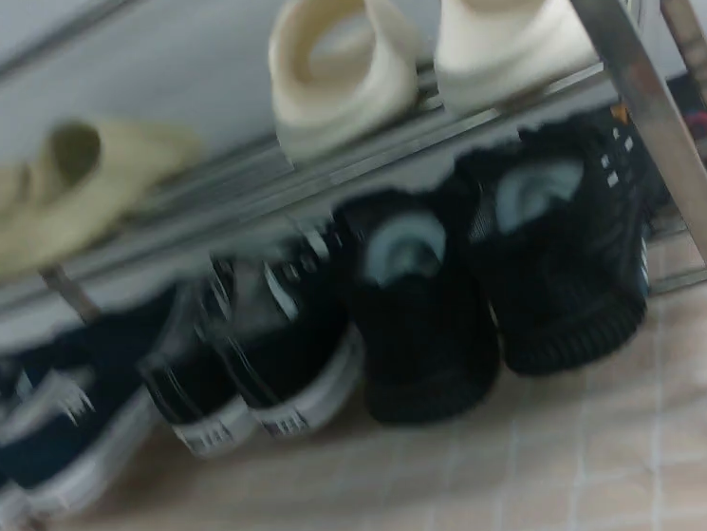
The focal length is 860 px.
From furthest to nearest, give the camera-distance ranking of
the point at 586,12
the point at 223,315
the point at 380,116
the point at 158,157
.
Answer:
the point at 158,157, the point at 223,315, the point at 380,116, the point at 586,12

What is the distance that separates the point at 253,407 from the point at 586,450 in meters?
0.217

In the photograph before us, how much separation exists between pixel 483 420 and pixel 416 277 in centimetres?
13.6

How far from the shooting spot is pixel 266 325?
0.578m

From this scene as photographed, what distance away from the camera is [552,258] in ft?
1.635

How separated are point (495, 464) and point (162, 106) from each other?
0.551m

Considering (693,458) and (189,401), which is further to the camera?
(189,401)

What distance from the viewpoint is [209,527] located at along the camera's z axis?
0.697 metres

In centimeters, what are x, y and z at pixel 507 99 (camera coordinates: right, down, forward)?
(8.3, -9.0, 46.1)

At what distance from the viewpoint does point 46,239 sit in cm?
66.8

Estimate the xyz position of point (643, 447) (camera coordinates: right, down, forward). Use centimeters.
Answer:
(16.9, 10.7, 48.7)

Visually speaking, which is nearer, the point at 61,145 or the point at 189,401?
the point at 189,401

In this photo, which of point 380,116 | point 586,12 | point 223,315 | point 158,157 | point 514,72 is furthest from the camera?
point 158,157

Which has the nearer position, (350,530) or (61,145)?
(350,530)

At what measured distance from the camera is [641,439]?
0.494 meters

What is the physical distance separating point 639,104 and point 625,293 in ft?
0.480

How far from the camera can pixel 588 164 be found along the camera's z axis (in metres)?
0.505

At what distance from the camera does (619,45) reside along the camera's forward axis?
372 millimetres

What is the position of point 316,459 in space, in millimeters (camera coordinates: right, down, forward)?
(-29, 152, 679)

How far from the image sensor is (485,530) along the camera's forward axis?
51.0cm

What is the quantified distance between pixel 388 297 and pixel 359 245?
0.063 m

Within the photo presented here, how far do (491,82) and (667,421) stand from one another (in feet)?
0.733

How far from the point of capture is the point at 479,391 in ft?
1.705
